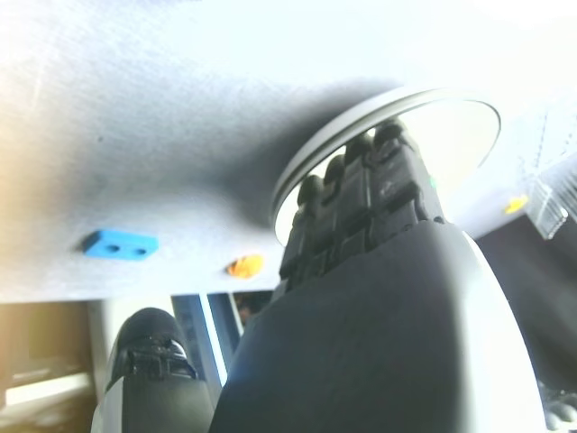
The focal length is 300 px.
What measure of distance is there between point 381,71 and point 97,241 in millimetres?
213

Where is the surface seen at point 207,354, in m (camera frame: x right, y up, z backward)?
(-0.199, -0.246, -0.588)

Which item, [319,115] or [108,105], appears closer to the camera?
[108,105]

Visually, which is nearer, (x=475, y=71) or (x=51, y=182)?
(x=51, y=182)

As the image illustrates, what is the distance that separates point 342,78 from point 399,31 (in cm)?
3.8

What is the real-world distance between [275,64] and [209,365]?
0.577 metres

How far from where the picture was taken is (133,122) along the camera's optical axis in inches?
5.64

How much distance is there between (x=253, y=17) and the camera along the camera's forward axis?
126 millimetres

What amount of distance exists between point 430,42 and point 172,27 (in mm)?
145

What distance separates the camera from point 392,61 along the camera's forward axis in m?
0.179

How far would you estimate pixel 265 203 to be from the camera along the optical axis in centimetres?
25.9

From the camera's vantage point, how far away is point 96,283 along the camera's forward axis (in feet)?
0.839

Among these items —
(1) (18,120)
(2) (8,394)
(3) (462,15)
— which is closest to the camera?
(1) (18,120)

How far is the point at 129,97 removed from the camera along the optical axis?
0.132 metres

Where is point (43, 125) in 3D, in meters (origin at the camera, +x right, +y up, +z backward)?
(-0.114, 0.045, -0.125)

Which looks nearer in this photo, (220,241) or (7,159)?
(7,159)

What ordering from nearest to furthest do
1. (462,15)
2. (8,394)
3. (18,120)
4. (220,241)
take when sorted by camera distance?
(18,120) → (462,15) → (220,241) → (8,394)

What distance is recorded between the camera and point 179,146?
0.168 meters

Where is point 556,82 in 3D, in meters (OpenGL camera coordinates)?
(0.229, 0.137, -0.268)

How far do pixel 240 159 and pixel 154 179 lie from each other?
0.177 ft

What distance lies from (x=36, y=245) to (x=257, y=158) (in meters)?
0.150

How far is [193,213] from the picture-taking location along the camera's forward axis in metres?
0.229

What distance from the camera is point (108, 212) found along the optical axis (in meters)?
0.188
